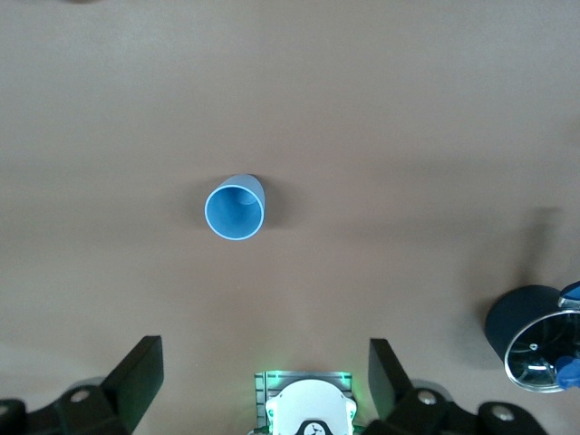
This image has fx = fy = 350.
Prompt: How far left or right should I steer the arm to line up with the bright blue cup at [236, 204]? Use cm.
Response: left 7.1 cm

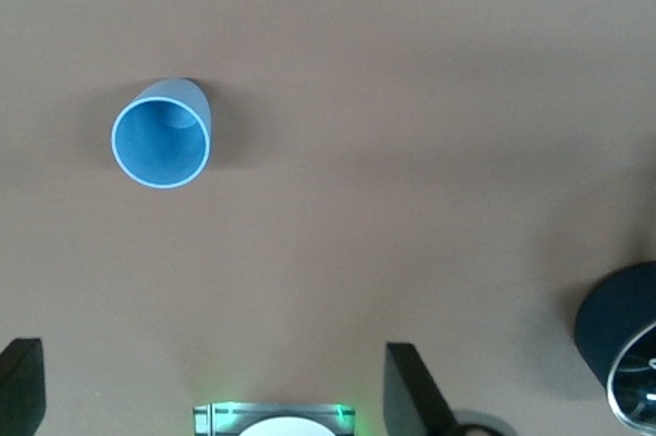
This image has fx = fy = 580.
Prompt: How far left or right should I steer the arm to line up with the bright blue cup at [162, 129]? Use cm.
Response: left 7.5 cm

